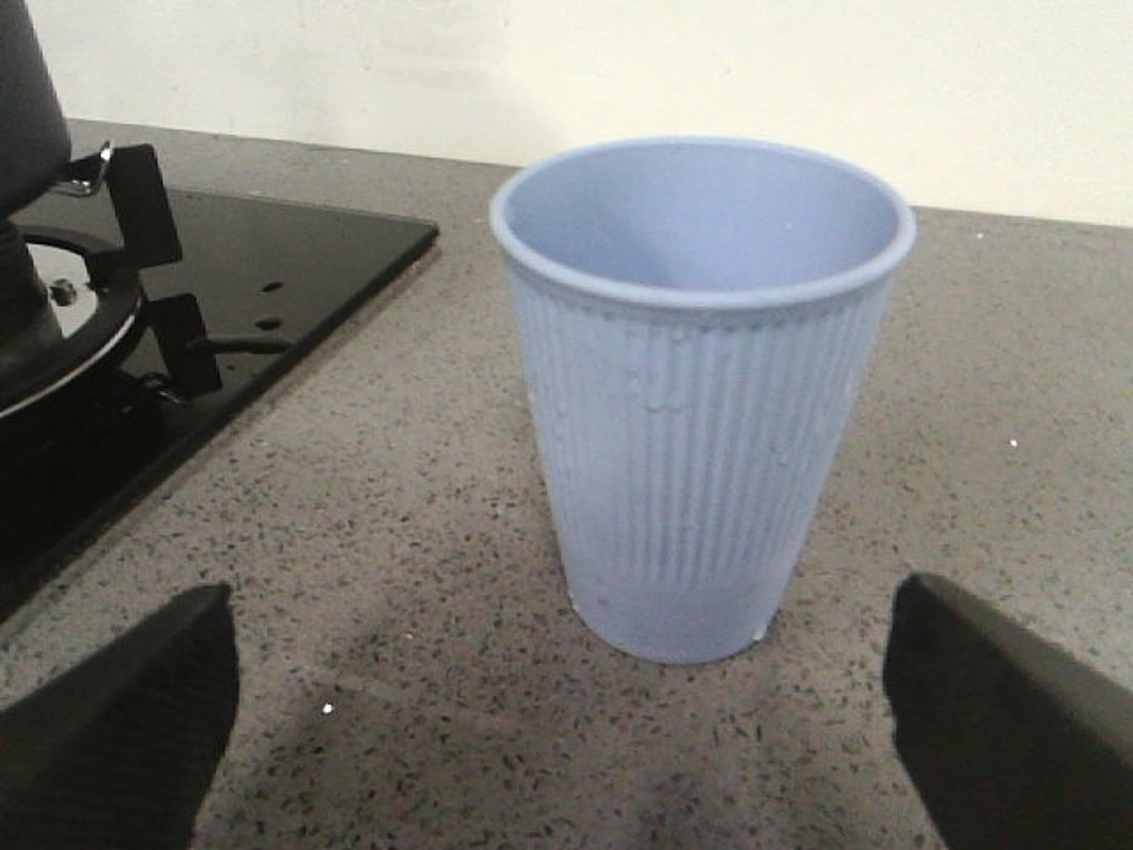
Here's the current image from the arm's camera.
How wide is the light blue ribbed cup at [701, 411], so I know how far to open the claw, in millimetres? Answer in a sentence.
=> The width of the light blue ribbed cup at [701, 411] is 68 mm.
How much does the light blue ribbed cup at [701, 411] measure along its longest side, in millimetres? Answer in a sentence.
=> The true length of the light blue ribbed cup at [701, 411], not its pixel size, is 113 mm.
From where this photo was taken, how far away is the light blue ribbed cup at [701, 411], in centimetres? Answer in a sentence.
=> The range from the camera to the light blue ribbed cup at [701, 411] is 15.5 cm.
